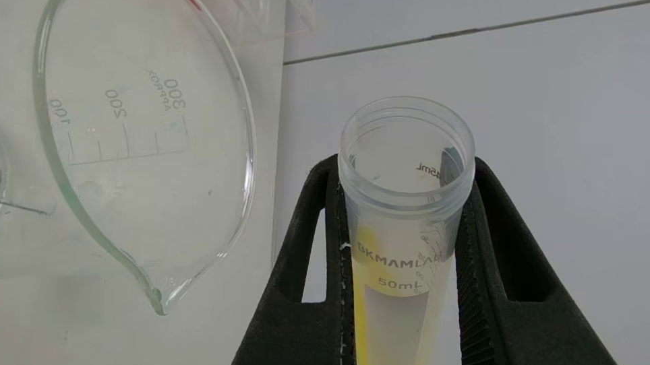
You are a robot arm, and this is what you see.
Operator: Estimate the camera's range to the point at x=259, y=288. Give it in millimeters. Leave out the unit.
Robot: 362
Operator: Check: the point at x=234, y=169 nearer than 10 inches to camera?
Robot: yes
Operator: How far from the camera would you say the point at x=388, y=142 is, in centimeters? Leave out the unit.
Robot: 12.1
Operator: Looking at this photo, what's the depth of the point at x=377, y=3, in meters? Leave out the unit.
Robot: 0.448
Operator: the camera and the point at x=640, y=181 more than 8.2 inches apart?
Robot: yes
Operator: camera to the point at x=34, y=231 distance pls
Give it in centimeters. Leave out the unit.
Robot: 18.8
